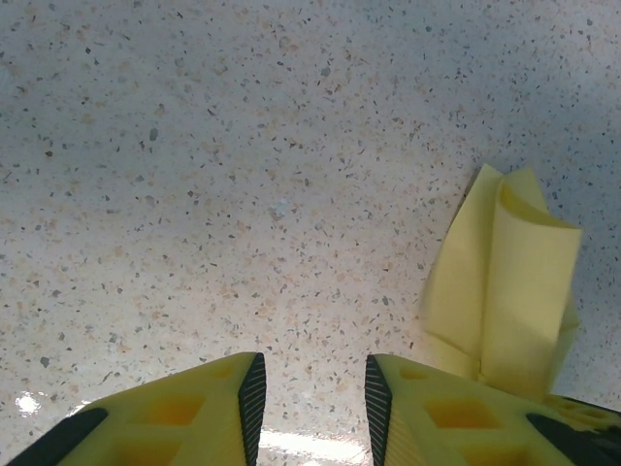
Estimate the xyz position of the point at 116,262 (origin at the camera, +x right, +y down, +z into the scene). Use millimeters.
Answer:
(-83, 13, 162)

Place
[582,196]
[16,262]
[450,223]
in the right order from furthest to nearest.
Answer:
[582,196] → [450,223] → [16,262]

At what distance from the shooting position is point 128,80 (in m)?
0.160

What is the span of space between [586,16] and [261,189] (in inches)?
8.72

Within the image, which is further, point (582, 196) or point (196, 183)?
point (582, 196)

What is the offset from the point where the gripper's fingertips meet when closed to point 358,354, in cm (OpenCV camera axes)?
(2.3, 2.9, 10.1)

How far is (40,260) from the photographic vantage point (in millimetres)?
154

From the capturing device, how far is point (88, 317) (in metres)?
0.160

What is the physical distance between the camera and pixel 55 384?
15.8 cm

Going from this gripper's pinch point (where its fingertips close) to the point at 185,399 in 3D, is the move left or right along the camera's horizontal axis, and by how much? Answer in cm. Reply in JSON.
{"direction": "left", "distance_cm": 2.4}

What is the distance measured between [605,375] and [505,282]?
4.66 inches

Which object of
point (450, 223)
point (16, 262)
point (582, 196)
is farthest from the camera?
point (582, 196)

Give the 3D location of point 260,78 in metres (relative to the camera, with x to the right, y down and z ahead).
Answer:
(-0.023, -0.072, 0.175)

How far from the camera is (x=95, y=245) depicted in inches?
6.27

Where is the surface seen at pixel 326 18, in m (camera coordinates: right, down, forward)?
(0.008, -0.103, 0.182)

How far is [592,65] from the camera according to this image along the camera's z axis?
0.226m

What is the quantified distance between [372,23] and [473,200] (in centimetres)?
10.7

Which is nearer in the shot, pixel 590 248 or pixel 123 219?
pixel 123 219

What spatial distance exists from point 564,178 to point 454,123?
82 millimetres

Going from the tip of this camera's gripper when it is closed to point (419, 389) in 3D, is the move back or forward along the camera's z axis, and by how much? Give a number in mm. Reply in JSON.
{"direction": "back", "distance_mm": 23}

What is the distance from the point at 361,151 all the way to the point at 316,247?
53mm

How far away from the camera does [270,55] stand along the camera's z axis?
0.175m

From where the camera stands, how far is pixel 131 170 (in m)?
0.162

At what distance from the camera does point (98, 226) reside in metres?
0.159

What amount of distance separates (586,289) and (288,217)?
0.195m

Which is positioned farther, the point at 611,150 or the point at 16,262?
the point at 611,150

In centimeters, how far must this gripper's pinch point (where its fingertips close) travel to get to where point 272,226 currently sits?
9.6
